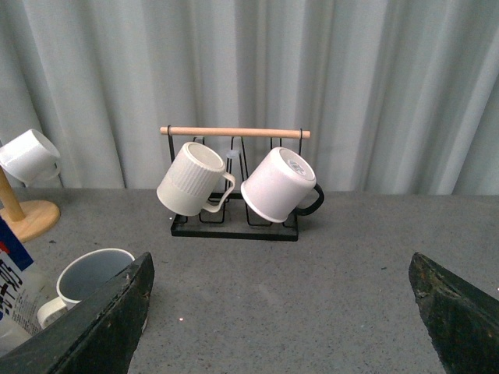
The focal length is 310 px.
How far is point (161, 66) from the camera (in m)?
0.561
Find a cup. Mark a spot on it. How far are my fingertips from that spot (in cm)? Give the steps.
Where the fingertips would meet: pixel (274, 260), depth: about 10.0 cm
Cup: pixel (195, 173), depth: about 46.3 cm
Ahead = object depth - fingertip depth = 46.3 - 10.0 = 36.3 cm
Right of the fingertips: about -8.9 cm
Down from the fingertips: about -4.8 cm
Straight-line distance = sqrt(ahead^2 + right^2 + down^2) = sqrt(36.3^2 + (-8.9)^2 + (-4.8)^2) = 37.7 cm
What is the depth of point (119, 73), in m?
0.585
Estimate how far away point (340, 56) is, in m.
0.584
